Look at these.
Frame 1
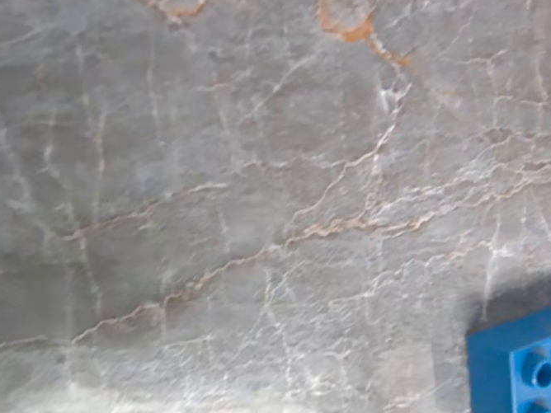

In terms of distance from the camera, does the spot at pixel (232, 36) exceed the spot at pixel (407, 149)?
no

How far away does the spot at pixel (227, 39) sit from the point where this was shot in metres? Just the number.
0.146

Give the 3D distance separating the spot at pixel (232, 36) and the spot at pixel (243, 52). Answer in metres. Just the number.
0.004

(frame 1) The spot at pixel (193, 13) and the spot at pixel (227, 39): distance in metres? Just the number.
0.010

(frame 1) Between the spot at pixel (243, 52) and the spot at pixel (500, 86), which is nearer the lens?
spot at pixel (243, 52)

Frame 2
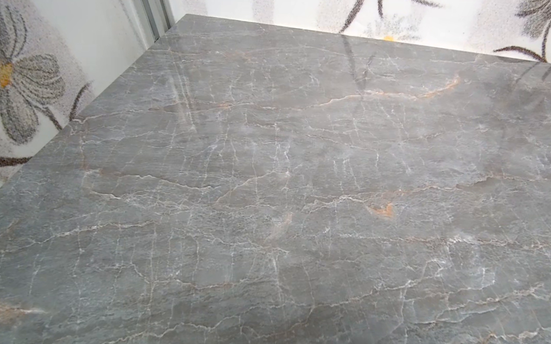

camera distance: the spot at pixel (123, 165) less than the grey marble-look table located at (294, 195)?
no

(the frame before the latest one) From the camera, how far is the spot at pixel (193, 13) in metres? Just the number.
0.142

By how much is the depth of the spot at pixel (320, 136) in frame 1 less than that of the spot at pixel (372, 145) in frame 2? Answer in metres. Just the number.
0.092

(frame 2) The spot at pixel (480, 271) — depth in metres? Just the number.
0.167

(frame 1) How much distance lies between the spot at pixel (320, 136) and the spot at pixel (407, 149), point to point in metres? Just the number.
0.029

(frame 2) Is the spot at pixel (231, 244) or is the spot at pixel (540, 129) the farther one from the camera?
spot at pixel (540, 129)

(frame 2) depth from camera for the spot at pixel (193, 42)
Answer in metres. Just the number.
0.395

